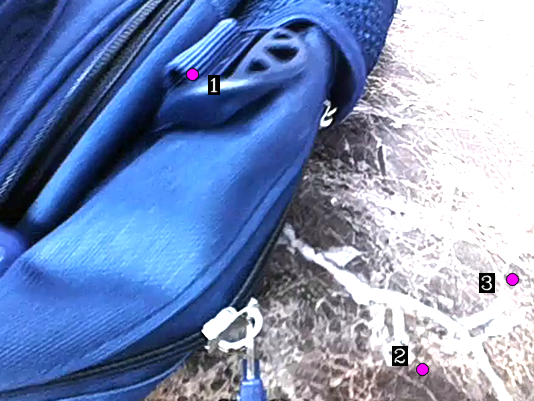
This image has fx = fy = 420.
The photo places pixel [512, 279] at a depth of 14.3 cm.
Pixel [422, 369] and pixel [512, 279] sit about 5.2 cm from each other.
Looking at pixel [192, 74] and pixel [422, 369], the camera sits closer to pixel [192, 74].
